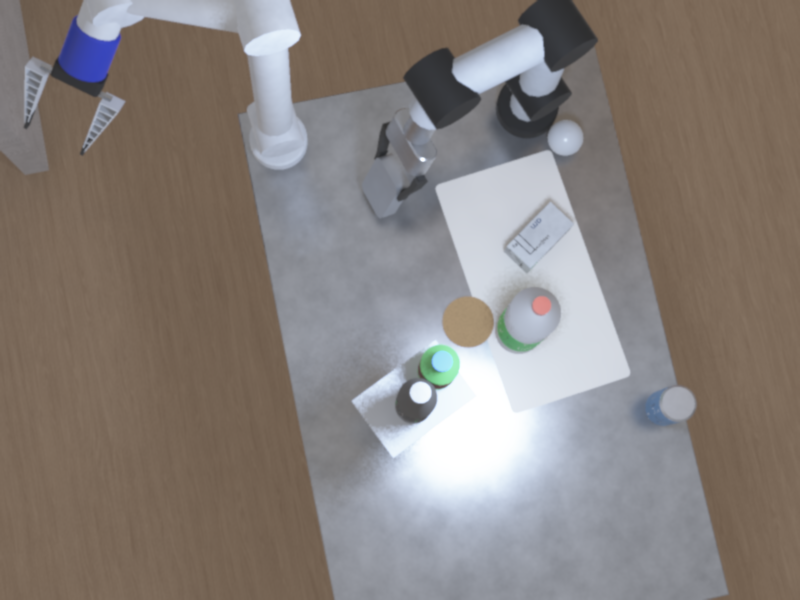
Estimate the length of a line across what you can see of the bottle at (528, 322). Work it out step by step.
Real size ≈ 8.1 cm
Edges: (510, 304), (544, 338)
Size in the image = √((544 - 510)² + (338 - 304)²) = 48 px
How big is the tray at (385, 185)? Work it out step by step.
Real size ≈ 9.1 cm
Edges: (373, 163), (397, 207)
Size in the image = √((397 - 373)² + (207 - 163)²) = 50 px
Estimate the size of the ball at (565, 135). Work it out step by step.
Real size ≈ 6.3 cm
Edges: (565, 120), (565, 154)
Size in the image = 154 - 120 = 34 px
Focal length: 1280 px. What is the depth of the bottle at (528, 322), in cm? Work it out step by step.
Distance from the camera = focal length · real size / size in the image = 1280 · 8.1 / 48 = 216.0 cm
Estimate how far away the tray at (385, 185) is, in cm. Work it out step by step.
Distance from the camera = focal length · real size / size in the image = 1280 · 9.1 / 50 = 233.0 cm
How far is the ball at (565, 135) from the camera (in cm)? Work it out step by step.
Distance from the camera = focal length · real size / size in the image = 1280 · 6.3 / 34 = 237.2 cm
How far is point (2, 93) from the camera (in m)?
2.976
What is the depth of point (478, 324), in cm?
239.1
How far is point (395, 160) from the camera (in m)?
2.314
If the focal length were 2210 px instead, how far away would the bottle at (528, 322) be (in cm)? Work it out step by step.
Distance from the camera = focal length · real size / size in the image = 2210 · 8.1 / 48 = 372.9 cm
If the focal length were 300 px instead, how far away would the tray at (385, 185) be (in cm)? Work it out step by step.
Distance from the camera = focal length · real size / size in the image = 300 · 9.1 / 50 = 54.6 cm
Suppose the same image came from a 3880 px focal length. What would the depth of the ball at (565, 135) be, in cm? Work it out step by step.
Distance from the camera = focal length · real size / size in the image = 3880 · 6.3 / 34 = 718.9 cm
